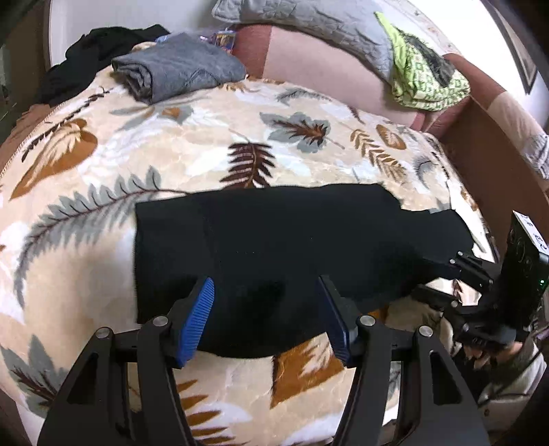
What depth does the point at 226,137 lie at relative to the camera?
27.1 centimetres

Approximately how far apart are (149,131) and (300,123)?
26.3 cm

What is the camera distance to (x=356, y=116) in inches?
18.86

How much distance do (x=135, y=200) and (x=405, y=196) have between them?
42.1 cm

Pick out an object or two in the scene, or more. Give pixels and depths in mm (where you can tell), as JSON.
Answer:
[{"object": "leaf-patterned blanket", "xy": [171, 154], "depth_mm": 216}, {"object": "green patterned cloth", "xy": [422, 75]}, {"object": "grey quilted pillow", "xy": [308, 24]}, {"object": "pink bolster", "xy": [326, 75], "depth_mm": 501}, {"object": "folded grey garment", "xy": [178, 69], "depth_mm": 283}]

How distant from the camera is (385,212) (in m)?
0.237

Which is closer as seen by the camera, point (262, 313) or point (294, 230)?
point (262, 313)

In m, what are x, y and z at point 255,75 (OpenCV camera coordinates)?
(-0.023, -0.417, 0.488)

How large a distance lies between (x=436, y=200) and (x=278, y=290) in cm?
47.6

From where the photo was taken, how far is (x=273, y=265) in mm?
164

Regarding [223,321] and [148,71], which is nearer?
[223,321]

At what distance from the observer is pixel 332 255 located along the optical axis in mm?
181

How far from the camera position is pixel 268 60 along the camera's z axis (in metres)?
0.458

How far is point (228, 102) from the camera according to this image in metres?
0.330

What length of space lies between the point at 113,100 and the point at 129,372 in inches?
15.84

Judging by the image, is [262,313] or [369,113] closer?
[262,313]

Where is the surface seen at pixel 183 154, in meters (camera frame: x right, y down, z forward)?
(-0.093, -0.081, 0.224)

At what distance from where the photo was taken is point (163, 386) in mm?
43
